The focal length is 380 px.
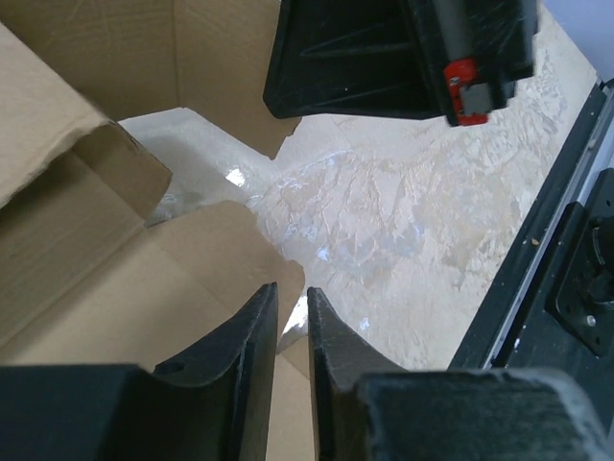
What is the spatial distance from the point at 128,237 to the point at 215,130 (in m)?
0.09

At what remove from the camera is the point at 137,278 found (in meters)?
0.20

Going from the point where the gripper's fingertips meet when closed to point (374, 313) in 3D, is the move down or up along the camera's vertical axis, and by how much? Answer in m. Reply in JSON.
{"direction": "down", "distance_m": 0.030}

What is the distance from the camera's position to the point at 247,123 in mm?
187

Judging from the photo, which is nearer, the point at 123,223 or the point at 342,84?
the point at 342,84

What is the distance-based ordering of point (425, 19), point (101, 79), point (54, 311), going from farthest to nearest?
point (54, 311) > point (101, 79) > point (425, 19)

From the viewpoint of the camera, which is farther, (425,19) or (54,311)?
(54,311)

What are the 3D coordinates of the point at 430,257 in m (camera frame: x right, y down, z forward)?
(0.089, 0.018, 0.284)

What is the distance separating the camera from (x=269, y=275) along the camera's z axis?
228 millimetres

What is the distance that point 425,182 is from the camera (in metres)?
0.30

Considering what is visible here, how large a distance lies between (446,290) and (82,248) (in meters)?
0.24

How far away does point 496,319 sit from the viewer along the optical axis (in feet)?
0.97

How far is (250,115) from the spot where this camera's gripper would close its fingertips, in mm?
90

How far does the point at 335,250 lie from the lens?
9.97 inches

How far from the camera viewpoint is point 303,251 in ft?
0.80

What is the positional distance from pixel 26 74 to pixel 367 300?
21.2 cm

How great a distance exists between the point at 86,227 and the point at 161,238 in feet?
0.12

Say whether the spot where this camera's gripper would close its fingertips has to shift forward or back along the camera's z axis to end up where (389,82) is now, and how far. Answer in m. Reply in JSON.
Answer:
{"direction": "back", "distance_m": 0.022}

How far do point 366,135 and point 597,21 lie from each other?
16.36 inches

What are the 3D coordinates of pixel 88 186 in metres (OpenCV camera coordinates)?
(-0.116, -0.024, 0.191)

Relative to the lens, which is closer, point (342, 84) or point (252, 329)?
point (252, 329)

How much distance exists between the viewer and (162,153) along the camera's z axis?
0.730 feet

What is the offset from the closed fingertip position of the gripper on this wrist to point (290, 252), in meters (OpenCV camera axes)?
(-0.007, -0.013, 0.091)

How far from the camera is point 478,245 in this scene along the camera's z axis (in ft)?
1.01

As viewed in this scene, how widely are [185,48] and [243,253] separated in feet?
0.37

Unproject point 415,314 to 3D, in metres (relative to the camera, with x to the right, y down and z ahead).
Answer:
(0.073, 0.058, 0.266)

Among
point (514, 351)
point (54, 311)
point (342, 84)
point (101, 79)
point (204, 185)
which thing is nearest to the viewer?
point (342, 84)
